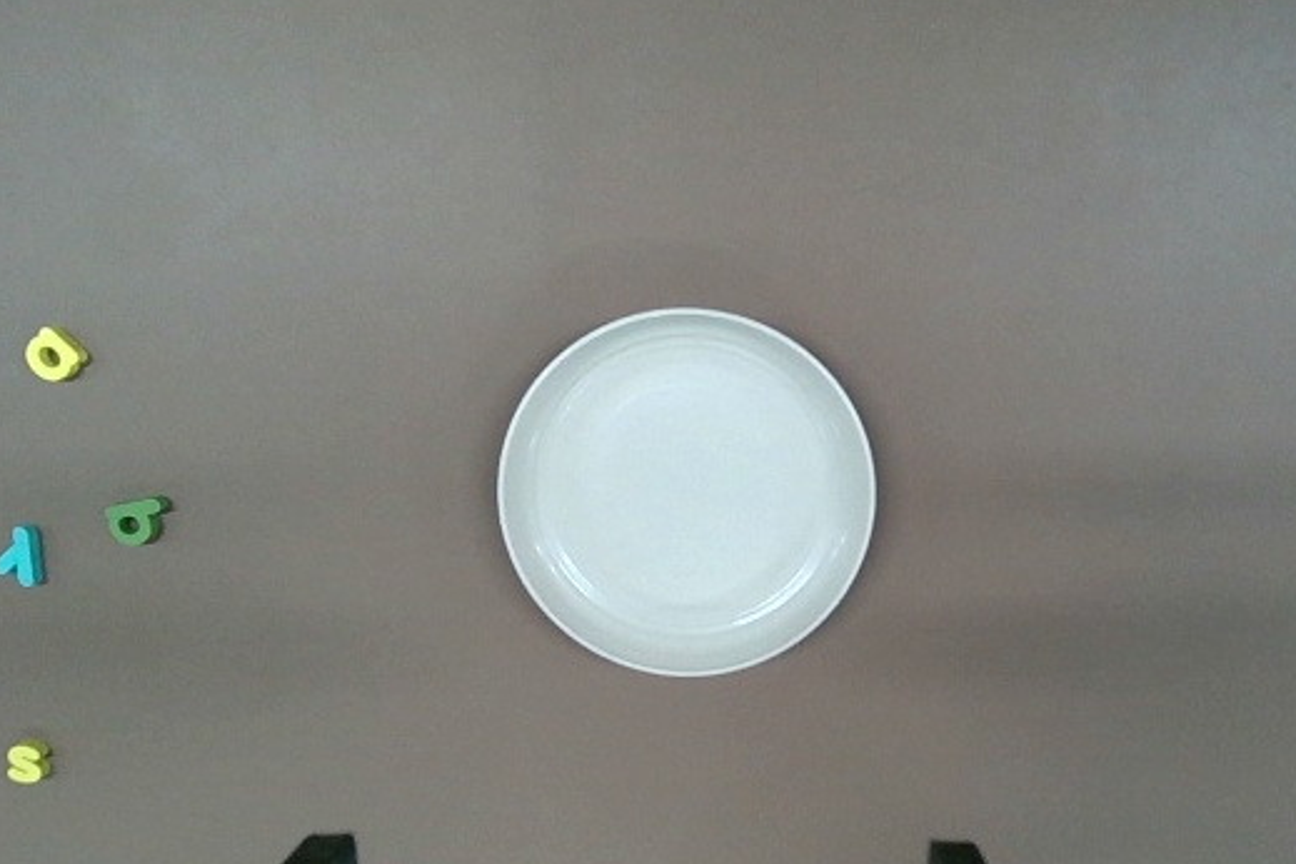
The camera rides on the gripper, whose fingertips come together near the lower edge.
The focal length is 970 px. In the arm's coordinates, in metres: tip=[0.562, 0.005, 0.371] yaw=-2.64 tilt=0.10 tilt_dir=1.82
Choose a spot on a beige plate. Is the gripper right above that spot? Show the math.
Beige plate: pixel (685, 490)
Spot straight below the gripper: (705, 478)
Error right in the image ≈ -0.011 m
Error up in the image ≈ -0.007 m
Image right, in the arm's axes = (cos(yaw), sin(yaw)) = (cos(-2.64), sin(-2.64)) = (-0.877, -0.481)
Image up, in the arm's axes = (-sin(yaw), cos(yaw)) = (0.481, -0.877)
Move = error right × image right + error up × image up = -0.011 × (-0.877, -0.481) + (-0.007) × (0.481, -0.877) = (0.006, 0.011) m
Goal = tip + move = (0.562, 0.005) + (0.006, 0.011) = (0.568, 0.016) m
Distance to move = √(0.006² + 0.011²) = 0.013 m
Lined up (within 0.02 m)? 0.013 < 0.02, so yes
